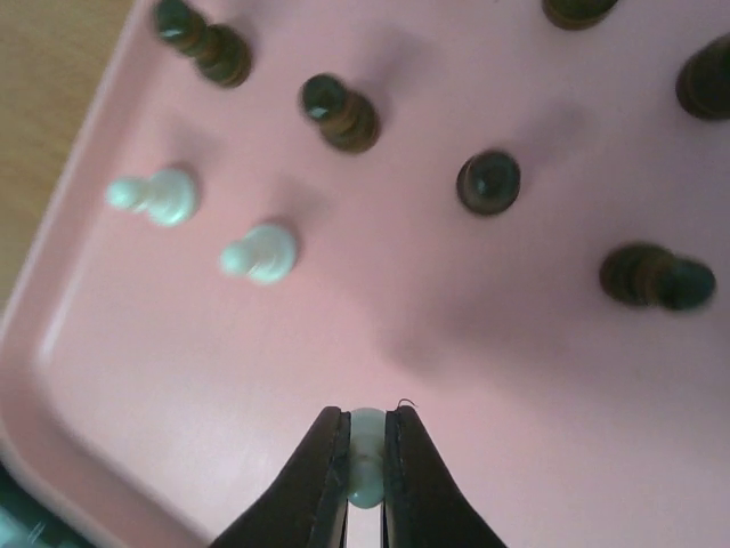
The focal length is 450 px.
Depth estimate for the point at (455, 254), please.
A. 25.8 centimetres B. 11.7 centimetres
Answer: B. 11.7 centimetres
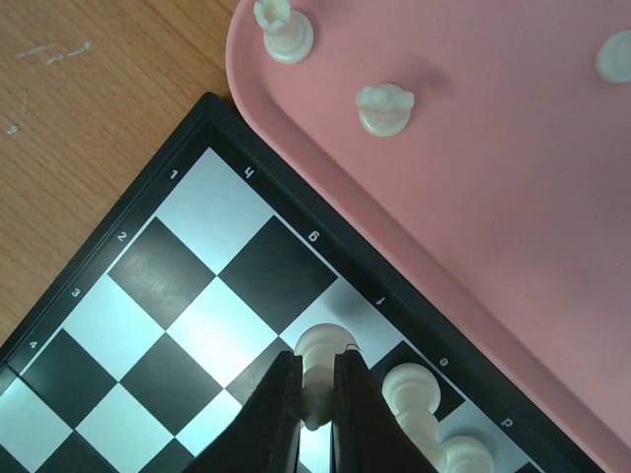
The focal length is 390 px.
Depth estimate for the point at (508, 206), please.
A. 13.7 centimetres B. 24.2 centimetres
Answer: A. 13.7 centimetres
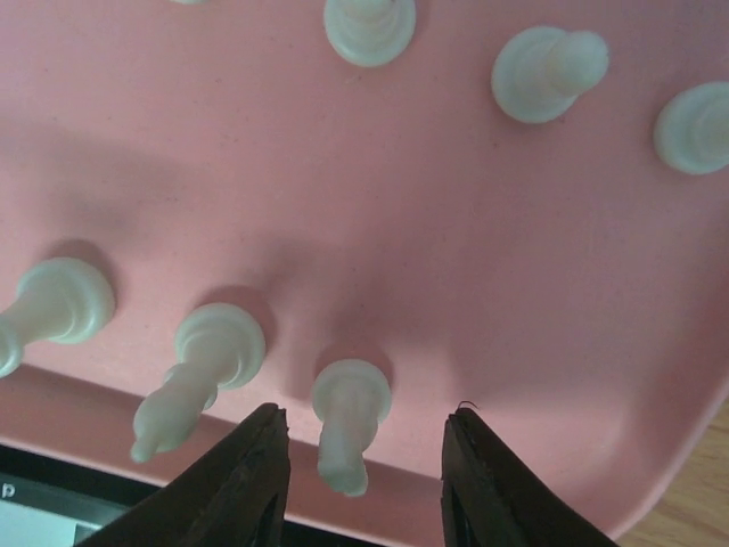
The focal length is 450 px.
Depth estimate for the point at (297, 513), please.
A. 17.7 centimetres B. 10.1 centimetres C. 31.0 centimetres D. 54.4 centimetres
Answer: B. 10.1 centimetres
